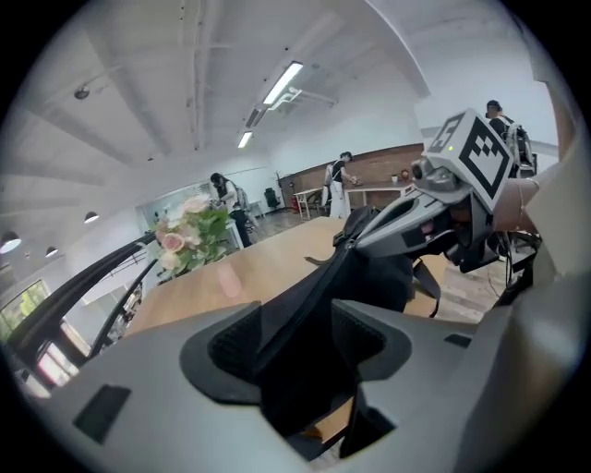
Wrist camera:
**Determine the distance from the surface at (333, 125) to the surface at (403, 211). (in m) Use a full sentence.**
The vector from the surface at (333, 125) to the surface at (403, 211) has a length of 3.72 meters.

**Which of the surface at (333, 125) or the surface at (205, 217) is the shorter distance from the camera? Use a full sentence.**
Of the surface at (333, 125) and the surface at (205, 217), nearest the camera position is the surface at (205, 217).

**Looking at this photo, what's the depth of the surface at (403, 211)? (in m) Use a full sentence.**
The surface at (403, 211) lies at roughly 0.15 meters from the camera.

